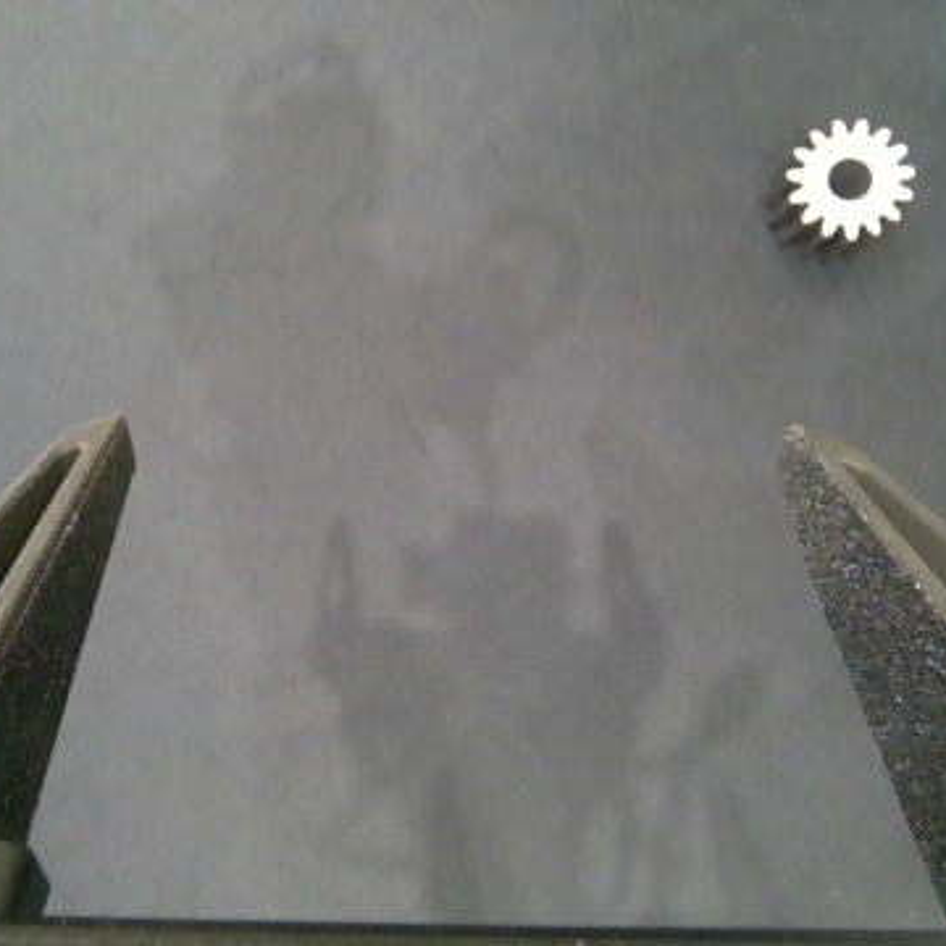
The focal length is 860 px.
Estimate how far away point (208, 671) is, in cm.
33.8
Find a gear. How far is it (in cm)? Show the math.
Position in the image: (842, 195)
Edges: (818, 248), (873, 132)
Size in the image = √((873 − 818)² + (248 − 132)²) = 128 px
Physical size ≈ 4.2 cm
Depth = focal length × physical size ÷ size in the image = 860 × 4.2 ÷ 128 = 28.2 cm
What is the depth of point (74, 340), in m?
0.343
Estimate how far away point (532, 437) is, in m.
0.326
